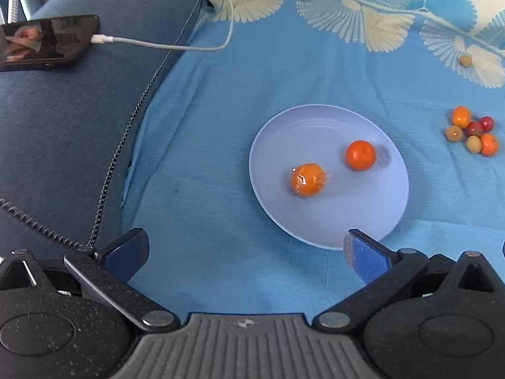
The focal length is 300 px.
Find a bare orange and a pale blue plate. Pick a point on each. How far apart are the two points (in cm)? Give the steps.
Bare orange: at (359, 155), depth ≈ 34.5 cm
Pale blue plate: at (337, 224), depth ≈ 31.6 cm
Difference in the image plane ≈ 8.6 cm
Depth difference = 34.5 − 31.6 = 2.9 cm
Total distance = √(difference in the image plane² + depth difference²) = √(8.6² + 2.9²) = 9.1 cm
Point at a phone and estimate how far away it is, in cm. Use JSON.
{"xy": [35, 43], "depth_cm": 23.0}
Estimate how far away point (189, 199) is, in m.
0.33
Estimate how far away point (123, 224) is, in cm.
31.0
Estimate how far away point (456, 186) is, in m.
0.35
